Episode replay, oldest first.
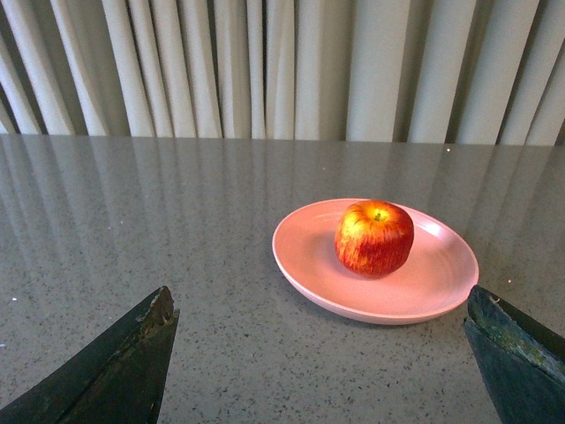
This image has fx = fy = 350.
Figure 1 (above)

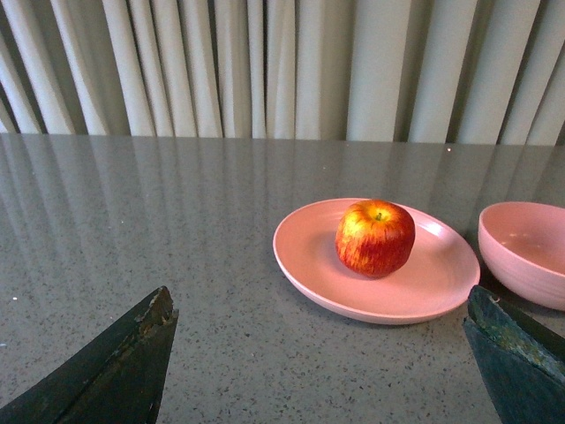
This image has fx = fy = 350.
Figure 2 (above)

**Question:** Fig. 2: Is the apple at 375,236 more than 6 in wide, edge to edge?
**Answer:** No.

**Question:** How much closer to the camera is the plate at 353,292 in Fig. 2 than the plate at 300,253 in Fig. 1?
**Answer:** 2.0 in.

